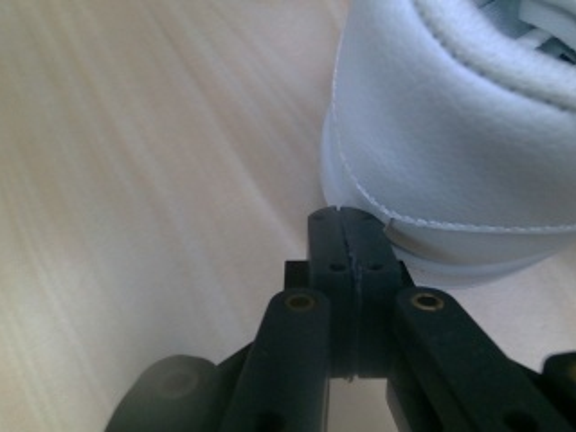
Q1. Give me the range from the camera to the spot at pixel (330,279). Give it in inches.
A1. The distance between the lens and the spot at pixel (330,279) is 3.2 in.

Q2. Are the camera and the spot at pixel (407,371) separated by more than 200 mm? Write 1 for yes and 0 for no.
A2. 0

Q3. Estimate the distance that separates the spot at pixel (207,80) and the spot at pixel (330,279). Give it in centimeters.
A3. From the spot at pixel (207,80) to the spot at pixel (330,279) it is 14.4 cm.

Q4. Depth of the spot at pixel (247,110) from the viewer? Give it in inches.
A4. The camera is separated from the spot at pixel (247,110) by 7.3 in.

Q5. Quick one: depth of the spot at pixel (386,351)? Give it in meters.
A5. The camera is separated from the spot at pixel (386,351) by 0.079 m.

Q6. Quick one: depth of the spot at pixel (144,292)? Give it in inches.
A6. From where the picture was taken, the spot at pixel (144,292) is about 7.0 in away.

